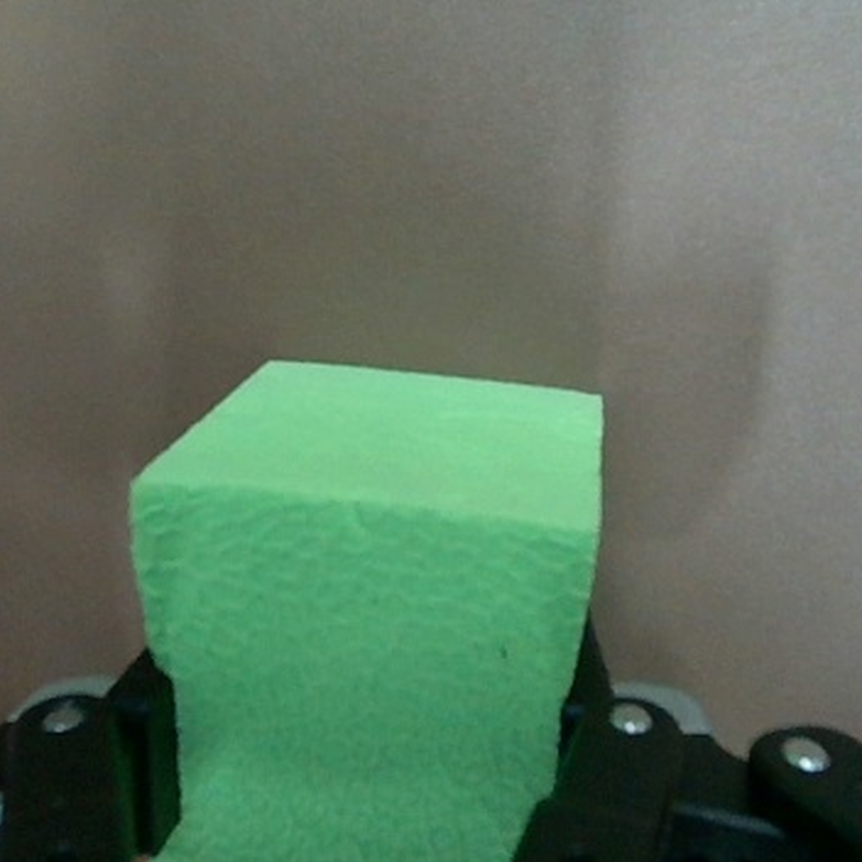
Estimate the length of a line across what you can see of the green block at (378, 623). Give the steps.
Real span ≈ 5.5 cm
Opposite edges: (148, 623), (581, 623)
Span in pixels = 581 − 148 = 433 px
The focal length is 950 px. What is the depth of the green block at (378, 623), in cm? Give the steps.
Distance = focal length × real span / span in pixels = 950 × 5.5 / 433 = 12.1 cm
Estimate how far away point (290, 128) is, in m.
0.17
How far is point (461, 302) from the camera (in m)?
0.17
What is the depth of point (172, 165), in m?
0.17
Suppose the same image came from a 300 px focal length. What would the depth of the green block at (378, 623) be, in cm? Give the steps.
Distance = focal length × real span / span in pixels = 300 × 5.5 / 433 = 3.8 cm
